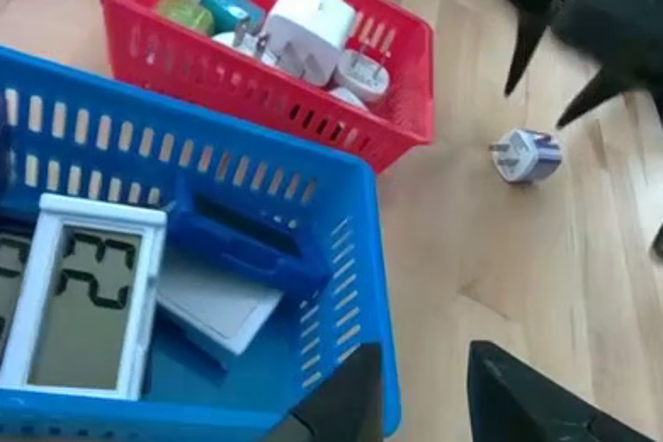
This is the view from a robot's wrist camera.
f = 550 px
Q: Horizontally in the photo, is the path from the red basket at x=167, y=58 to the blue basket at x=284, y=177 to the right or to the left?
A: right
Q: If the red basket at x=167, y=58 is your reference, is the blue basket at x=284, y=177 up or down in this image?
A: down
